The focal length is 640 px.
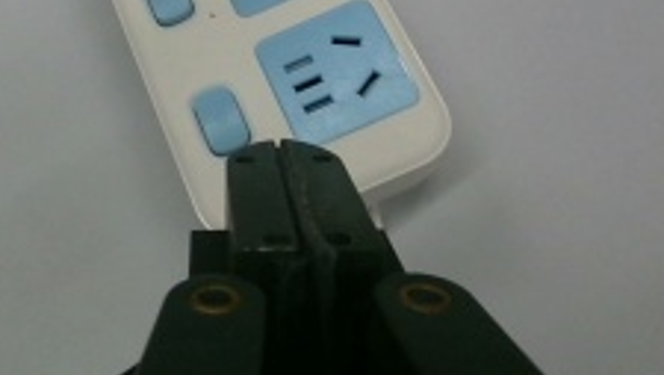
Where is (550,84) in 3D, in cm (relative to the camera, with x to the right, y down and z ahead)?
(6.4, -3.2, 20.4)

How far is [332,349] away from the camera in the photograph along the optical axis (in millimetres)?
81

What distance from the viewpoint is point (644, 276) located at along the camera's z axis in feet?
0.628

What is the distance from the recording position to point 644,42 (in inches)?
8.20

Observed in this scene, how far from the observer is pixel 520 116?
0.202 metres

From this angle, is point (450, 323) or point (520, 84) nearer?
point (450, 323)

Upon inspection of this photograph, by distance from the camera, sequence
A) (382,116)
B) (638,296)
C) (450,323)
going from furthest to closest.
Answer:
(638,296) → (382,116) → (450,323)

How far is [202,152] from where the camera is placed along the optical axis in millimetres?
167

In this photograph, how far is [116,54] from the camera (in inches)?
8.03

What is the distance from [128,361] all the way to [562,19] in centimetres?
16.8

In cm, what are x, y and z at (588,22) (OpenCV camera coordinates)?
(7.8, -5.1, 21.0)

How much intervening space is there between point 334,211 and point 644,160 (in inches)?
5.51

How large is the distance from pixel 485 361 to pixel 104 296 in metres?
0.146

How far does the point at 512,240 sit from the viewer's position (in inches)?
7.59

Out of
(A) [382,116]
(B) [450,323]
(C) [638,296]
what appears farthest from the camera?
(C) [638,296]

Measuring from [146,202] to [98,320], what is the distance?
1.49 inches

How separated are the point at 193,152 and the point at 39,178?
63 millimetres

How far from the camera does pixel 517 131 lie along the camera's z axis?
20.1 cm

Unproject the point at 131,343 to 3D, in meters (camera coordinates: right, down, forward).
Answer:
(-0.059, 0.046, 0.183)

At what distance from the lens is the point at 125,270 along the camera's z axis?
18.7 cm

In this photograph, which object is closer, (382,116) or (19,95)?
(382,116)

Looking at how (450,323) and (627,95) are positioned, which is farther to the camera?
(627,95)

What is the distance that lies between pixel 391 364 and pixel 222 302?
0.063 feet
